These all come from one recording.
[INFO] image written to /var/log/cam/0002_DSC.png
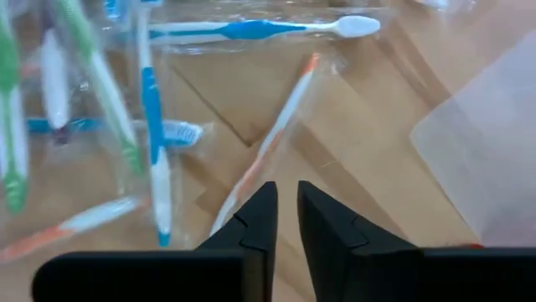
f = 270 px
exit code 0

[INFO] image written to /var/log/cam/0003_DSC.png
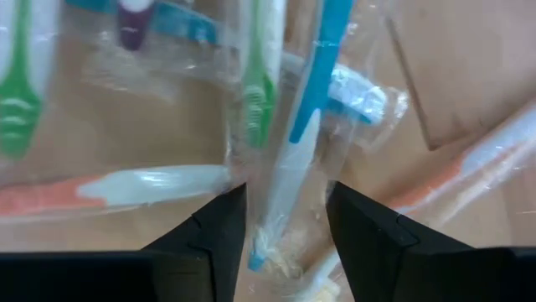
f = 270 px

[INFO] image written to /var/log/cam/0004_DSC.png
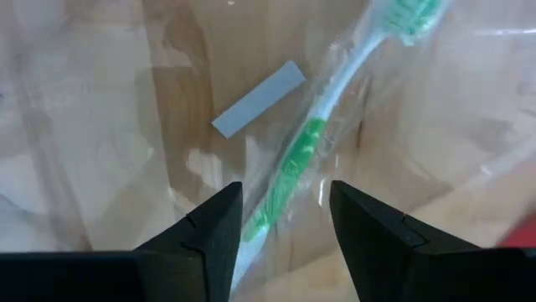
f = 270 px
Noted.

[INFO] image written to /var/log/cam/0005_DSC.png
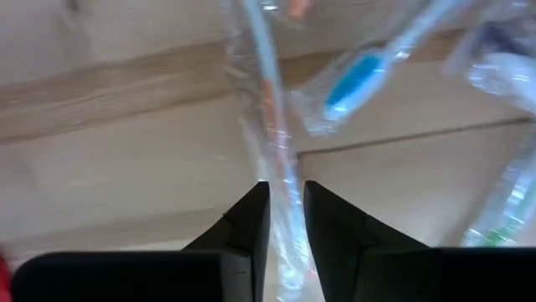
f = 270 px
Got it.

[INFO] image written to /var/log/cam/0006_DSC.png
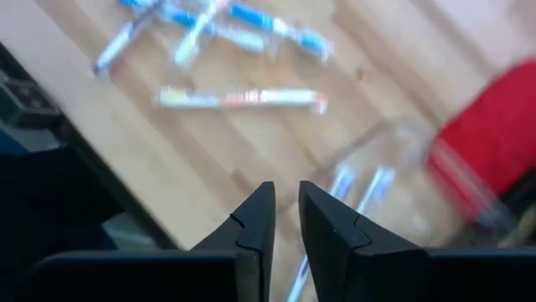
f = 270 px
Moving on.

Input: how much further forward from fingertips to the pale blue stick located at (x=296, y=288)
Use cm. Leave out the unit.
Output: 13.1
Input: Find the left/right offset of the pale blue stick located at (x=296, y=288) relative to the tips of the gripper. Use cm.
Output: 2.3 to the right
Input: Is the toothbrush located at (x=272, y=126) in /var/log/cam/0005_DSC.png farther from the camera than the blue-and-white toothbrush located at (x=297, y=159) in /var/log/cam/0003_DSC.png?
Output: yes
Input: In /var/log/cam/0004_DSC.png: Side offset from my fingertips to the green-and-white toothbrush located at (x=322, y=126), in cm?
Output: 1.2 to the right
